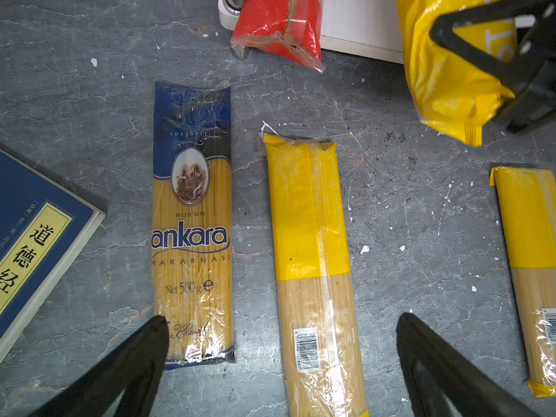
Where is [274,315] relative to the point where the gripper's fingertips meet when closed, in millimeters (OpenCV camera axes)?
(-5, 63, 168)

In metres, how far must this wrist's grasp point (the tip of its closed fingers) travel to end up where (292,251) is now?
0.16

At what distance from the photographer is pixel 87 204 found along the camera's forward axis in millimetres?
235

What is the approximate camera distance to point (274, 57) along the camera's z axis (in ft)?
0.98

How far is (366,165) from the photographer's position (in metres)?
0.30

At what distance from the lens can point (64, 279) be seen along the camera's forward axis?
0.24 metres

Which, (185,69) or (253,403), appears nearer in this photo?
(253,403)

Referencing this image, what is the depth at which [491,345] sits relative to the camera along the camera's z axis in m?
0.30

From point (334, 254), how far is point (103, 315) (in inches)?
9.51

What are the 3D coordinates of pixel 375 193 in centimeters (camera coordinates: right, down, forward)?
(12.7, -1.9, 29.7)

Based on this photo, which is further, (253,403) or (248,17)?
(253,403)

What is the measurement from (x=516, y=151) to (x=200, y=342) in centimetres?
49.3

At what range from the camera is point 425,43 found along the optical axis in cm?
17.4

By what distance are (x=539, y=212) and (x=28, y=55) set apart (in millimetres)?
648

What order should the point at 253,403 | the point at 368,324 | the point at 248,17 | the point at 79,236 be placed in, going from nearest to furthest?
the point at 248,17 < the point at 79,236 < the point at 253,403 < the point at 368,324

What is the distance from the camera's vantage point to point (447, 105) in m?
0.17

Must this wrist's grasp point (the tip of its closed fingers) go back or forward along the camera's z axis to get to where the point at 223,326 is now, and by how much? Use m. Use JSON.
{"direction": "forward", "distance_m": 0.135}

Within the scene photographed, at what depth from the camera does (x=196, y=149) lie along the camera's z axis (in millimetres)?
241

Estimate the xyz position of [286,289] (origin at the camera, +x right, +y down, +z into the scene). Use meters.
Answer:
(0.009, 0.079, 0.251)

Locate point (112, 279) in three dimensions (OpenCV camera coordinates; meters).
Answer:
(-0.169, 0.067, 0.245)

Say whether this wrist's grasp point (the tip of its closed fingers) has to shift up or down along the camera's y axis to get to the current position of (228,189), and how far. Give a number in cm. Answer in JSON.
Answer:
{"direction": "up", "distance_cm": 6.7}

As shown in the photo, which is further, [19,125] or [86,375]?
[19,125]

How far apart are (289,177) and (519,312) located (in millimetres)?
349

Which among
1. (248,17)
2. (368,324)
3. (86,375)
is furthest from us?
(368,324)

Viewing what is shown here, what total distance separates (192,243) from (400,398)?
0.29 metres

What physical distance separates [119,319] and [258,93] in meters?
0.28

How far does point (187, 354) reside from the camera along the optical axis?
0.22m
